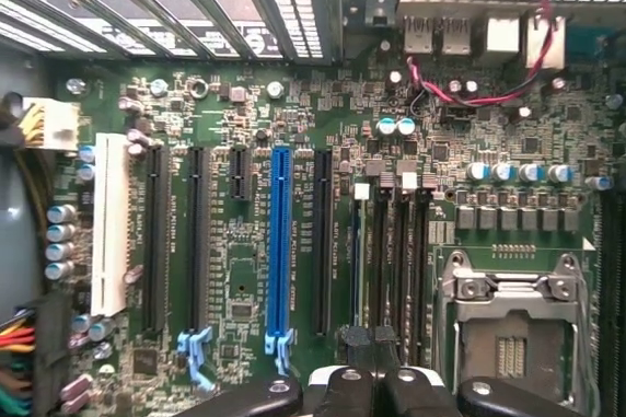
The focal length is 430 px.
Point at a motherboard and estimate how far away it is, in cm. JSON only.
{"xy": [288, 206], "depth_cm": 20.9}
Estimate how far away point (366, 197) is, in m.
0.194
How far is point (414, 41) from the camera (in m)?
0.202
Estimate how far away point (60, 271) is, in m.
0.206
